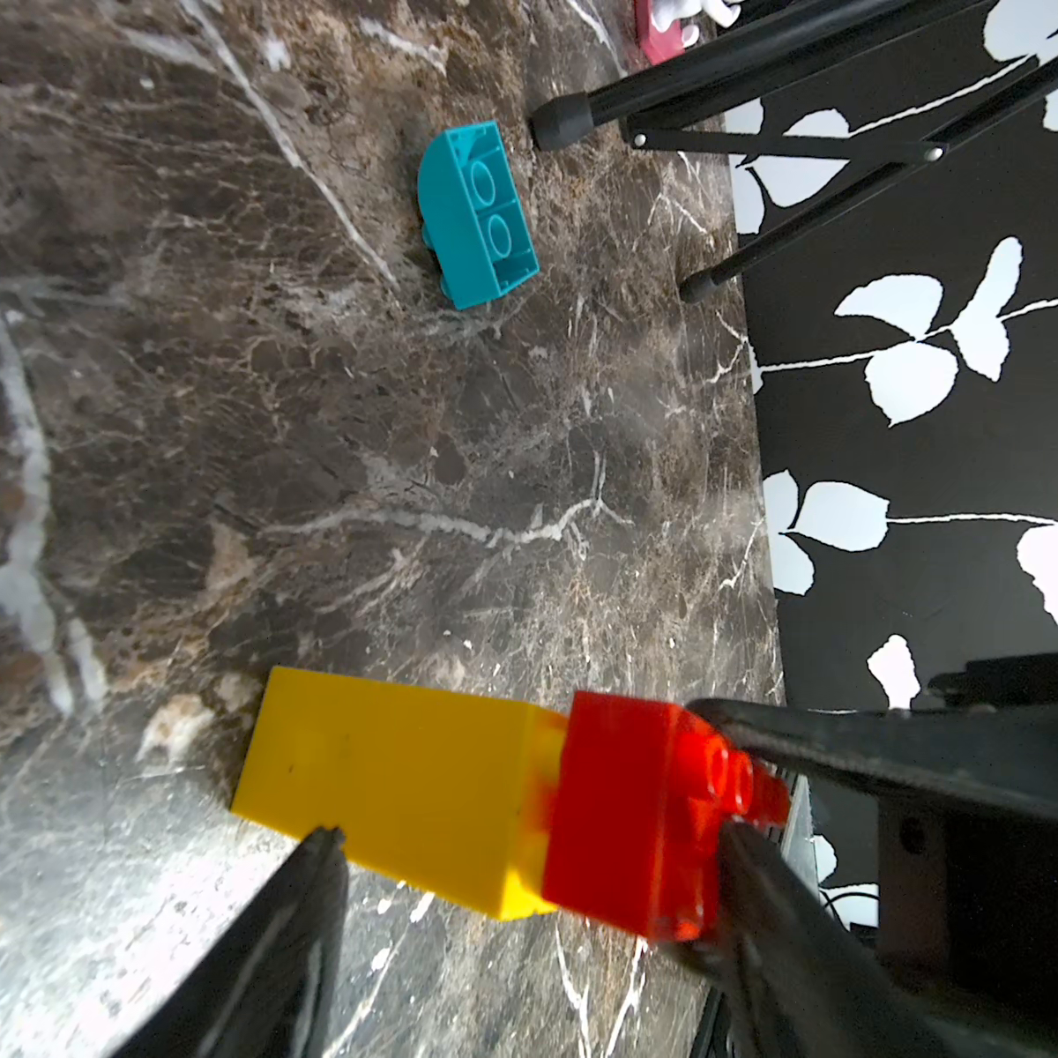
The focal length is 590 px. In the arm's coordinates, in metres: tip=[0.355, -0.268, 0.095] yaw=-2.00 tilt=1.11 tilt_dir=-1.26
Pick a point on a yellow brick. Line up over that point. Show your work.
Yellow brick: at (420, 769)
Going straight down, the gripper lands at: (465, 835)
Offset right in the image: about 0.002 m
Offset up in the image: about 0.008 m
Image right, in the arm's axes = (cos(yaw), sin(yaw)) = (cos(-2.00), sin(-2.00)) = (-0.416, -0.909)
Image up, in the arm's axes = (-sin(yaw), cos(yaw)) = (0.909, -0.416)
Move = offset right * image right + offset up * image up = 0.002 * (-0.416, -0.909) + 0.008 * (0.909, -0.416) = (0.006, -0.005) m
New position = tip + move = (0.355, -0.268) + (0.006, -0.005) = (0.361, -0.273) m
Length of the move = sqrt(0.006^2 + (-0.005)^2) = 0.008 m
Lined up before the move (within 0.02 m)? 0.008 < 0.02, so yes
